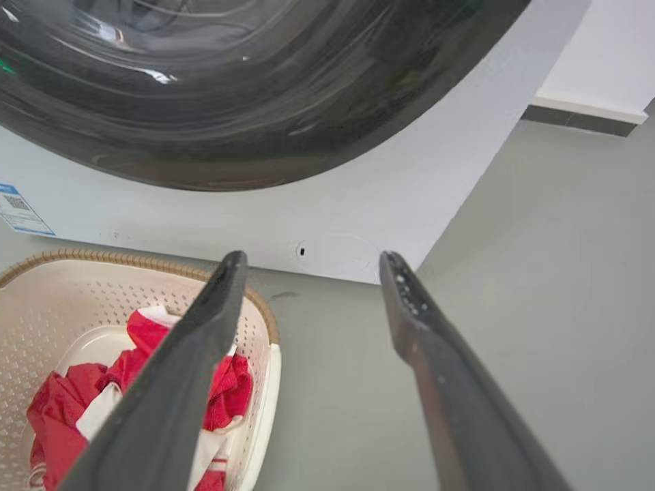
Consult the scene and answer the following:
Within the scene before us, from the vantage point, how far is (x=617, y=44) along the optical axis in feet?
2.430

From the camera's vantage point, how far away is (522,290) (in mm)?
582

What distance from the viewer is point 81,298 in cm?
39.9

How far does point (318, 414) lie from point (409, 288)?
0.399 metres

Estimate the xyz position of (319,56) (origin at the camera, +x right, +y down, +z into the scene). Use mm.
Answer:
(-6, -128, 228)

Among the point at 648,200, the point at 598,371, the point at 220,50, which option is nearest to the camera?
the point at 220,50

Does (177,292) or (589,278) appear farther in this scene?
(589,278)

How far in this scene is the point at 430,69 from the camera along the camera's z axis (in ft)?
0.701

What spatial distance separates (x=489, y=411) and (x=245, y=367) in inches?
15.80

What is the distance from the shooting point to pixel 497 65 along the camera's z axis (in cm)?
25.0

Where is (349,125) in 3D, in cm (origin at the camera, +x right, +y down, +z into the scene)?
(1.6, -9.0, 25.5)

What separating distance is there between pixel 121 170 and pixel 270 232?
0.628ft

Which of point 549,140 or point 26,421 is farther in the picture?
point 549,140

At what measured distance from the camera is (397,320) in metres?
0.087

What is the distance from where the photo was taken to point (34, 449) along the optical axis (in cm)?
34.6

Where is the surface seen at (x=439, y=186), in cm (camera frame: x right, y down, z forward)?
(11.7, -6.2, 36.3)

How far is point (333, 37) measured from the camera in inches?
8.59

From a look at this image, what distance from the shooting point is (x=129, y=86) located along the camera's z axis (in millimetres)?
265

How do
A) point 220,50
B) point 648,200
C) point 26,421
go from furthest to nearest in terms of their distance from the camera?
point 648,200 > point 26,421 > point 220,50

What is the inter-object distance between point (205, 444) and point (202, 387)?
360 mm

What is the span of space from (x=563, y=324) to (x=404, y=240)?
12.70 inches

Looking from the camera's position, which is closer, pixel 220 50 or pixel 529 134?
pixel 220 50

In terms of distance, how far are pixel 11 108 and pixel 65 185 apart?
15.1 cm
